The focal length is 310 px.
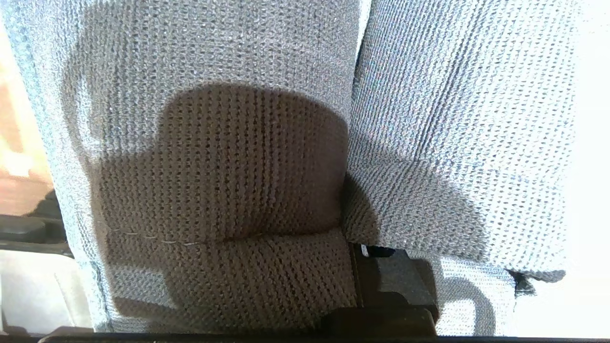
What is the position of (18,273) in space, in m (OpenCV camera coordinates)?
(-0.267, 0.094, 0.281)

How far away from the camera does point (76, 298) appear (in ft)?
0.957

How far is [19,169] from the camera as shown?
0.505m

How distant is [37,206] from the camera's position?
519 mm

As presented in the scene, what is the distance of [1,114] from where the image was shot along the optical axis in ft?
1.599

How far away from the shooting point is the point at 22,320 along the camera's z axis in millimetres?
301

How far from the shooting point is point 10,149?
49.9 cm

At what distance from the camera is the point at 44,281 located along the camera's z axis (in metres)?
0.284

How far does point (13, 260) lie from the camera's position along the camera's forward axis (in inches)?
10.90

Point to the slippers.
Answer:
(228,143)

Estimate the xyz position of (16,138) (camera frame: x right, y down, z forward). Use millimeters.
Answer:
(-474, -53, 496)
